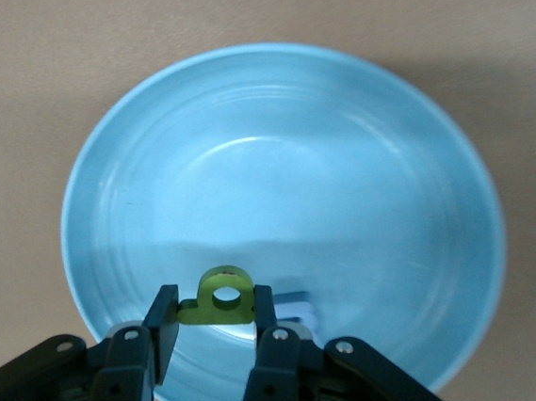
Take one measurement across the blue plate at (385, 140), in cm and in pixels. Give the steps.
Real size ≈ 18.7 cm
Edges: (71, 173), (504, 239)
Apparent size = √((504 - 71)² + (239 - 173)²) = 438 px
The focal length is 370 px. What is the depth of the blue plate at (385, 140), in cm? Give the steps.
Distance from the camera = focal length · real size / apparent size = 370 · 18.7 / 438 = 15.8 cm
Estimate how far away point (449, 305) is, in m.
0.17
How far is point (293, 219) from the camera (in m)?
0.18
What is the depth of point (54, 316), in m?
0.23
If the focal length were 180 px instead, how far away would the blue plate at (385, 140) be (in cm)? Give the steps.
Distance from the camera = focal length · real size / apparent size = 180 · 18.7 / 438 = 7.7 cm
